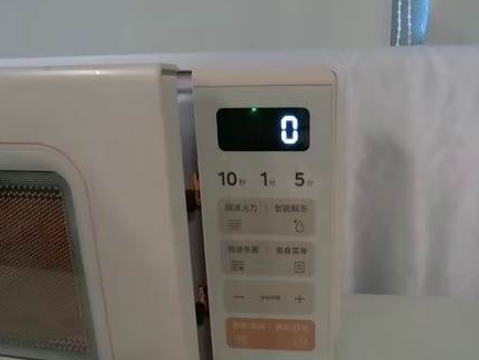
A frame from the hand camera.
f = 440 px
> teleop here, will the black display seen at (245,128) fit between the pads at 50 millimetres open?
yes
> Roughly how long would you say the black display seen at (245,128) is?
52 millimetres
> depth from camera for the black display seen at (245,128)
247 millimetres
